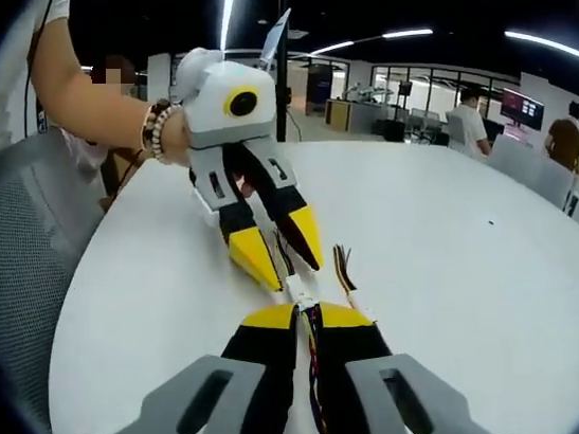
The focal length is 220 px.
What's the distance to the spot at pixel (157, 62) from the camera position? 4.45m
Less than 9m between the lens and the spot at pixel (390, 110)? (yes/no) Yes
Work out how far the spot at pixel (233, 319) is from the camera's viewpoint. 0.15m
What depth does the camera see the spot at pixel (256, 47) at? 4.96m
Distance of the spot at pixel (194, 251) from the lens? 0.21m
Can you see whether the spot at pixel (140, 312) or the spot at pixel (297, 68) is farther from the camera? The spot at pixel (297, 68)
